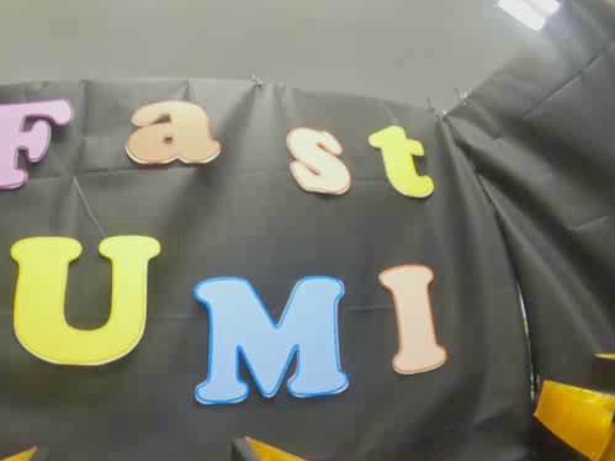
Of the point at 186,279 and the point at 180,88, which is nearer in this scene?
the point at 186,279

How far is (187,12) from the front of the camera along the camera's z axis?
7.018 feet

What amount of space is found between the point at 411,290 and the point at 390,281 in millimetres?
73

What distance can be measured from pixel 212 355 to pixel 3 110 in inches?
42.46

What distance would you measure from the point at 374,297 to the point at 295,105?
0.749 meters

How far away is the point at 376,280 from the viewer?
1049 millimetres

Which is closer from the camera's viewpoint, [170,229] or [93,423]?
[93,423]

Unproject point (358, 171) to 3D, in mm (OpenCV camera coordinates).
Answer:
(167, -202, 1223)

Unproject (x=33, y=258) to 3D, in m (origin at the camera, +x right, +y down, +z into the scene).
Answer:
(-0.618, 0.064, 0.739)

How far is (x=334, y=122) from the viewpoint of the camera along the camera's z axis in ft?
4.334

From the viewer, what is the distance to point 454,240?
1.214m

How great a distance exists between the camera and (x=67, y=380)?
0.649 meters

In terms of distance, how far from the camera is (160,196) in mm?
951

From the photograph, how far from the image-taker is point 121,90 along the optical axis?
1.129 metres

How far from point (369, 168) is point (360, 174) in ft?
0.171

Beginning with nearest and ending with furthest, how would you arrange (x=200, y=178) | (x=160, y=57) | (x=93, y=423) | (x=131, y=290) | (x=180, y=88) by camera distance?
(x=93, y=423), (x=131, y=290), (x=200, y=178), (x=180, y=88), (x=160, y=57)

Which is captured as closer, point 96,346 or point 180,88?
point 96,346

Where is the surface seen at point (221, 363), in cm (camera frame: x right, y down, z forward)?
(-17.4, 32.7, 80.1)

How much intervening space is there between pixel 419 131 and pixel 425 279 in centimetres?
69.3

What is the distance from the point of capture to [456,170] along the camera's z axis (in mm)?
1358

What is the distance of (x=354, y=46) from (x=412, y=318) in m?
2.294

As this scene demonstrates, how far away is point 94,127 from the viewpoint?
1012 mm

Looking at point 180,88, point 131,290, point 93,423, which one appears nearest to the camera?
point 93,423
